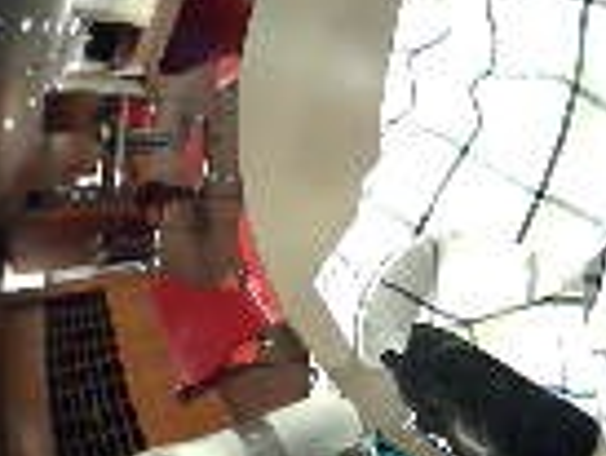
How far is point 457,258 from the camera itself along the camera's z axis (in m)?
0.17

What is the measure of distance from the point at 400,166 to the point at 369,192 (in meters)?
0.03

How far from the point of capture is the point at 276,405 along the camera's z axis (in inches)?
86.56

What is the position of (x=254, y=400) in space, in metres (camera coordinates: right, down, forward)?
(-0.452, 1.294, 2.533)

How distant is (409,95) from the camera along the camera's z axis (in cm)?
22.0

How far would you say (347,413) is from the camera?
423mm

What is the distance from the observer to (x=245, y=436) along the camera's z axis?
1.234 feet

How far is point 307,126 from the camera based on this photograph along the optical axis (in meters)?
0.39

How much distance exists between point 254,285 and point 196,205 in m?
2.15

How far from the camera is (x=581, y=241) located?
0.404 ft

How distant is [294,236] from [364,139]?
149 mm

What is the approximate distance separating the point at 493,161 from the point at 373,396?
243 mm

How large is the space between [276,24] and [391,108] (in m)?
0.35

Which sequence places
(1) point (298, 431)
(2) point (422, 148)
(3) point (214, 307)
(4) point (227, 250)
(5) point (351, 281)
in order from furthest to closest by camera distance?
(4) point (227, 250)
(3) point (214, 307)
(1) point (298, 431)
(5) point (351, 281)
(2) point (422, 148)

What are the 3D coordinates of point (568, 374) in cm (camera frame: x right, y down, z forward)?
(13.9, 8.0, 13.3)

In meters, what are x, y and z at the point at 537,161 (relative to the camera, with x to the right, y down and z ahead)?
(0.111, -0.038, 0.140)

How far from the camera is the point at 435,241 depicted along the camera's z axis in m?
0.18

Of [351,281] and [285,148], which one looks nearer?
[351,281]

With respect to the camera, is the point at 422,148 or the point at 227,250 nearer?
the point at 422,148

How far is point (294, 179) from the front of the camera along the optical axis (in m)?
0.41

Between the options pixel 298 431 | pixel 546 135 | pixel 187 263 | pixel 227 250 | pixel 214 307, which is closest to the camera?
pixel 546 135

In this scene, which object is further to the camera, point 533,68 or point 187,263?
point 187,263
